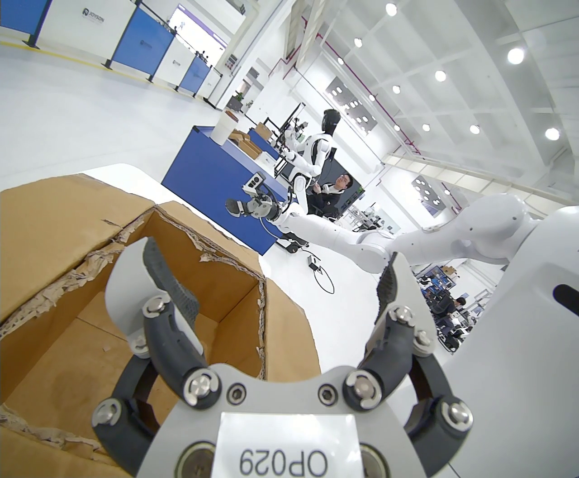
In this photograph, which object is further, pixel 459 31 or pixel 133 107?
pixel 459 31

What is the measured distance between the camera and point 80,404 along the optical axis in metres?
0.229

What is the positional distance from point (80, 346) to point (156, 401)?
128mm

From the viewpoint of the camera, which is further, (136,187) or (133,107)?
(133,107)

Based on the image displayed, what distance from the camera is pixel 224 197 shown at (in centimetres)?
106.1

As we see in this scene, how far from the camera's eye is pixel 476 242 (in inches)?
17.35

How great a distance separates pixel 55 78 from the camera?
189.1cm

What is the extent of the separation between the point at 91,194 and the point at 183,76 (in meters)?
6.843

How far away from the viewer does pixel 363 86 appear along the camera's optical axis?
6.818m

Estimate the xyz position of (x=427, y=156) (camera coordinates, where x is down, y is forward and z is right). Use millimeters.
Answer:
(-3018, 7268, 5030)

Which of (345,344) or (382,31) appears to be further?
(382,31)

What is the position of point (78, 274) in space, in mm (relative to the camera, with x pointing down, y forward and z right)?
(29, 201, -199)

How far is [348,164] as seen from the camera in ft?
23.670

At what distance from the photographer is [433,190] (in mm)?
6860

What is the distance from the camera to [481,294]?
560.2cm

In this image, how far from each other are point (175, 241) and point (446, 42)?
6.746 m

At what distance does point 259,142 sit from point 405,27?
5026 millimetres

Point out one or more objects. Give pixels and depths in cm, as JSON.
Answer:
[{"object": "cardboard box", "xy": [58, 218], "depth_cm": 21.8}]
